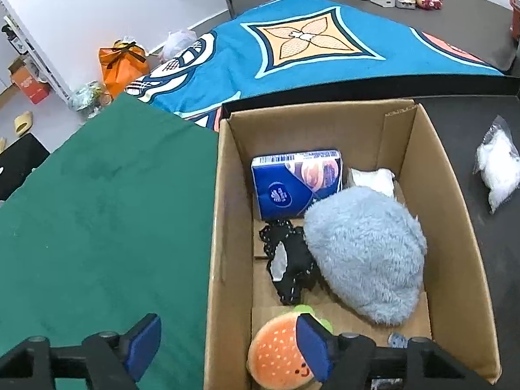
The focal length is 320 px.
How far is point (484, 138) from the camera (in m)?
0.237
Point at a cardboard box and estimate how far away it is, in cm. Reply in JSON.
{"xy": [384, 134], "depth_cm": 22.2}
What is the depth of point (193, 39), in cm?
116.0
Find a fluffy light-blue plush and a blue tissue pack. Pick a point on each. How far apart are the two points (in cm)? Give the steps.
Fluffy light-blue plush: pixel (367, 245), depth ~ 17.7 cm
Blue tissue pack: pixel (288, 183), depth ~ 25.0 cm
Offset in the image plane ~ 5.9 cm
Depth offset = 25.0 - 17.7 = 7.3 cm
Straight-line distance = sqrt(offset in the image plane**2 + depth offset**2) = sqrt(5.9**2 + 7.3**2) = 9.4 cm
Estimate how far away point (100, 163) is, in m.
0.413
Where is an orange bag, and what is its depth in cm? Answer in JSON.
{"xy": [124, 63], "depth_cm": 107.7}
